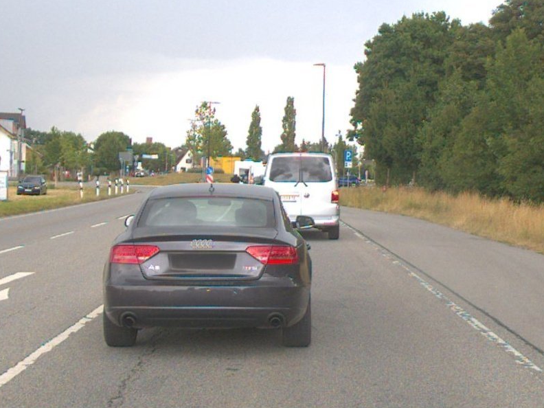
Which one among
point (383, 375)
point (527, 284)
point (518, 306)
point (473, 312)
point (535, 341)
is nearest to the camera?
point (383, 375)

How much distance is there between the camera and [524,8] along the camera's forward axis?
222ft

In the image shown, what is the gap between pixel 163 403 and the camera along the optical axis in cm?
747

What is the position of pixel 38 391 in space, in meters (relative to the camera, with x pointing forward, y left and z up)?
(8.14, 1.69, -1.30)

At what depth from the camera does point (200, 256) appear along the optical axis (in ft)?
29.3

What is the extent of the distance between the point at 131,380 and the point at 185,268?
3.26 ft

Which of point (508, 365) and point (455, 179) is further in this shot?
point (455, 179)

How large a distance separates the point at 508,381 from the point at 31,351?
4.09 meters

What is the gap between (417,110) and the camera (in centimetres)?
6830

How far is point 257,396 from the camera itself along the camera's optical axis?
7.62 m

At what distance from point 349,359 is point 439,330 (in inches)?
81.3

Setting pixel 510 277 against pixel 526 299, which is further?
pixel 510 277

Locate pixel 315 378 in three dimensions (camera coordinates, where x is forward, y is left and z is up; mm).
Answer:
(8383, -328, -1250)

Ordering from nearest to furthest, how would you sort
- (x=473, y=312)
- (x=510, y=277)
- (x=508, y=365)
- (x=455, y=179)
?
(x=508, y=365), (x=473, y=312), (x=510, y=277), (x=455, y=179)

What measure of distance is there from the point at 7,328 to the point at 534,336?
5157 millimetres

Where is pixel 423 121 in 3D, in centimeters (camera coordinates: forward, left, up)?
(6320, -871, 448)

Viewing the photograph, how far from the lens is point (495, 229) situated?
107 ft

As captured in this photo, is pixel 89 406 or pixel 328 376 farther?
pixel 328 376

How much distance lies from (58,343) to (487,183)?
39.5 metres

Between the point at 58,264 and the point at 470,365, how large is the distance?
11.6 meters

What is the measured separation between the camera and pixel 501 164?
45.6 m

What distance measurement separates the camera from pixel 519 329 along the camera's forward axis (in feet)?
36.5

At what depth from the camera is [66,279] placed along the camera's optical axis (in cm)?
1625
